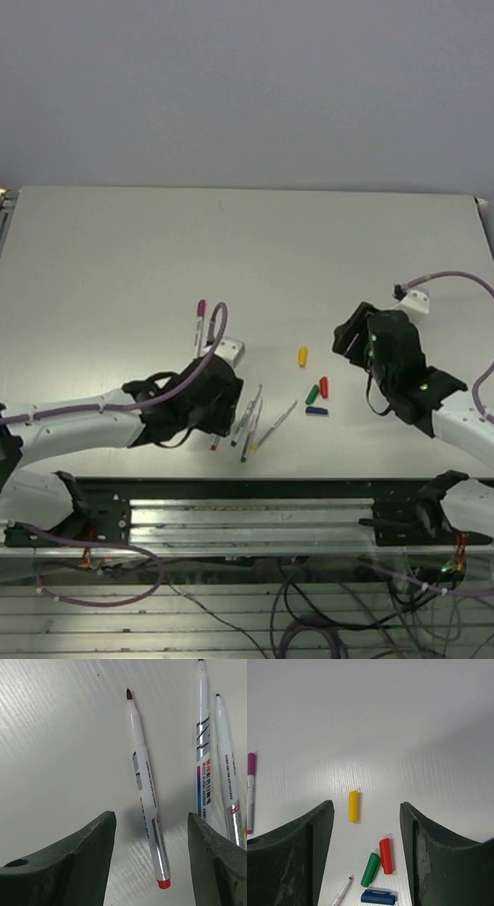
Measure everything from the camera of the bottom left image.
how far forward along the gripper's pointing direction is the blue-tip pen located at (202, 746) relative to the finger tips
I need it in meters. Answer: Around 0.045 metres forward.
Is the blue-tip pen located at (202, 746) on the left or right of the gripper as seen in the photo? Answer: Going by the photo, right.
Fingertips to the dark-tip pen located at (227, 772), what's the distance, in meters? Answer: 0.056 metres, roughly.
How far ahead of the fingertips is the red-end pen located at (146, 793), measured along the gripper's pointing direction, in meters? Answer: Around 0.023 metres to go.
